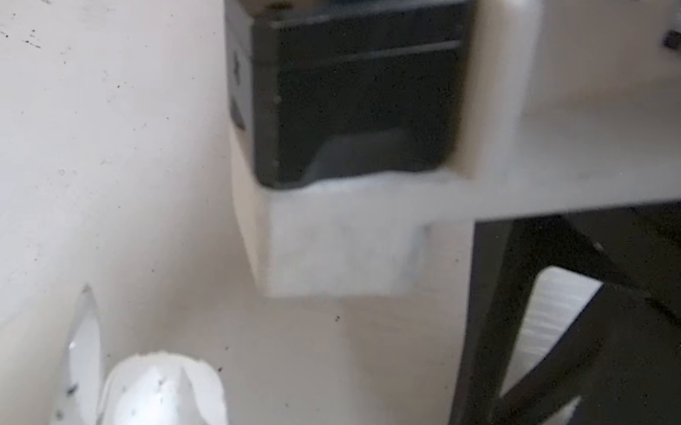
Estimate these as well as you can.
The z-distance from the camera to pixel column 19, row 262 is 20 cm.
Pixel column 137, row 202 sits 24 cm from the camera.
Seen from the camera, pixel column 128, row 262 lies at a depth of 21 cm.
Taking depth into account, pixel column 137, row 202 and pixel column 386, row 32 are 18 cm apart.
